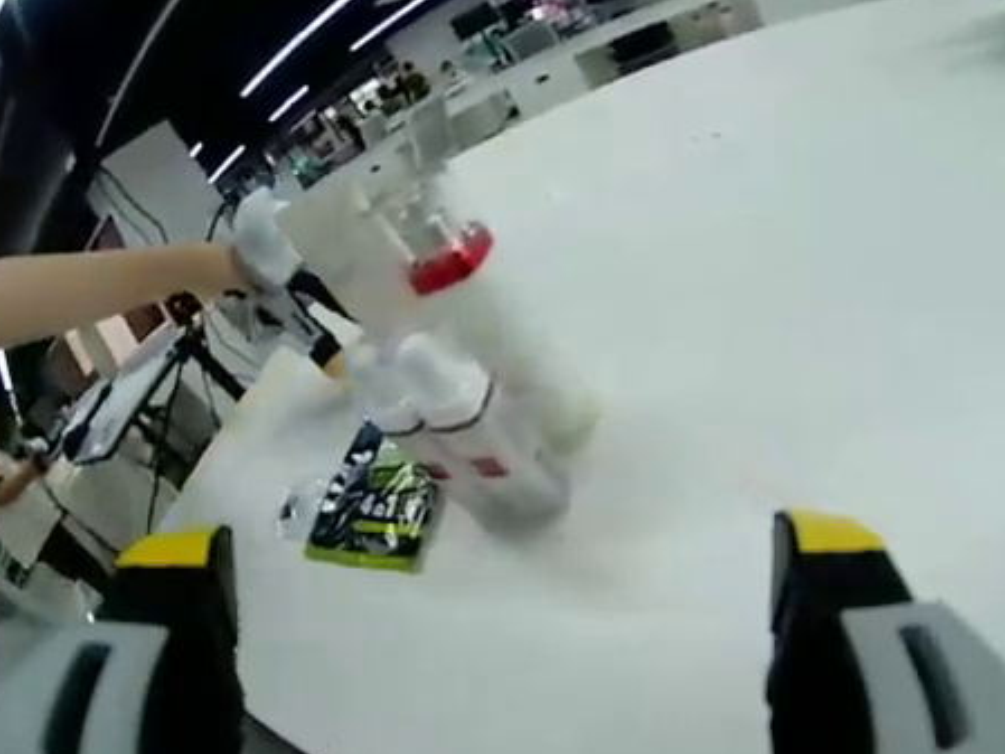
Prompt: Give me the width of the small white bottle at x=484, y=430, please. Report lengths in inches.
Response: About 1.4in

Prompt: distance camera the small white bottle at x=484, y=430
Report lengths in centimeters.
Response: About 19.1cm

